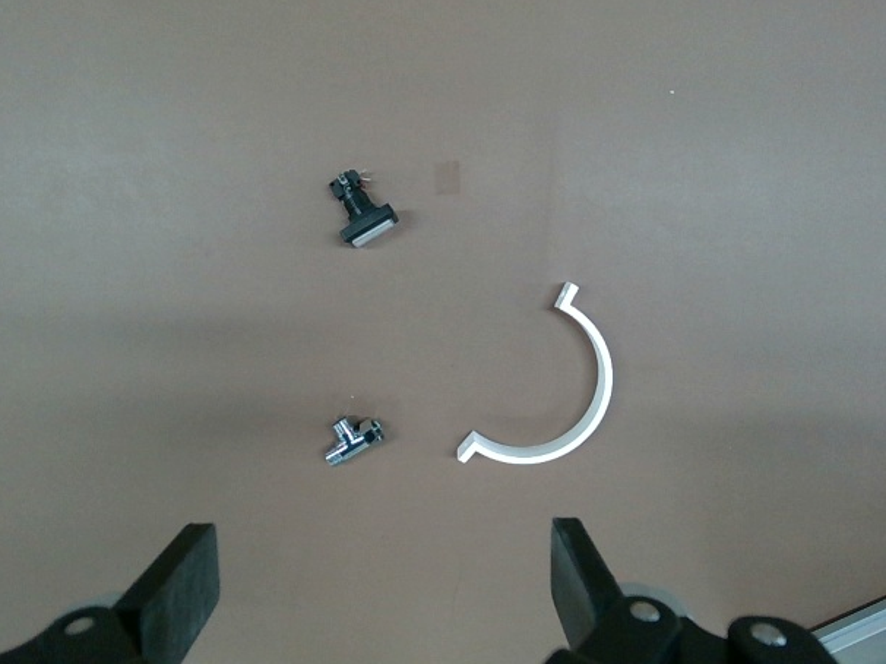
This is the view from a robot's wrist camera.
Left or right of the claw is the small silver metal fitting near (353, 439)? Left
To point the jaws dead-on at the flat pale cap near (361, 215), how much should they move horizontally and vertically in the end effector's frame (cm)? 4.4 centimeters left, 12.3 centimeters up
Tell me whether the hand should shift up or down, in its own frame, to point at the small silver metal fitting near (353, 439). Down
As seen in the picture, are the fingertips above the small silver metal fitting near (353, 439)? No
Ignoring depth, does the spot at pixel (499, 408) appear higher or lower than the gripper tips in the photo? Higher
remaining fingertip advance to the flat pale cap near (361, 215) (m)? Approximately 0.346 meters
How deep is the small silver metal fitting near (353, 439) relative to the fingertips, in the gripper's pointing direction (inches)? Approximately 14.3 inches
